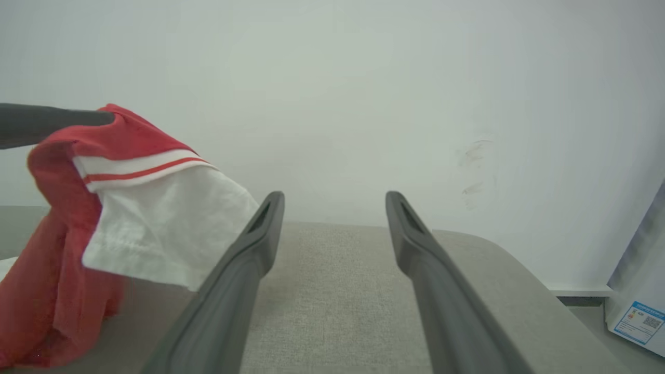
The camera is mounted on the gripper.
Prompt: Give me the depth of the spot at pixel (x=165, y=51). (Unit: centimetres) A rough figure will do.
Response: I'd say 53 cm.

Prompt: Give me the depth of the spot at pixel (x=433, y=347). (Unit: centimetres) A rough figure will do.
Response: I'd say 6 cm.

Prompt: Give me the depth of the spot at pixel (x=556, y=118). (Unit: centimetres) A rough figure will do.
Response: I'd say 57 cm.

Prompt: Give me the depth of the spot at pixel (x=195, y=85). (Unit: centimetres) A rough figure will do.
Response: I'd say 56 cm.

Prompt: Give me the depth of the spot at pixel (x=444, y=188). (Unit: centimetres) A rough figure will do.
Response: I'd say 63 cm.

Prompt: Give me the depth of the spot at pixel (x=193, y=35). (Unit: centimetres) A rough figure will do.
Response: I'd say 52 cm.

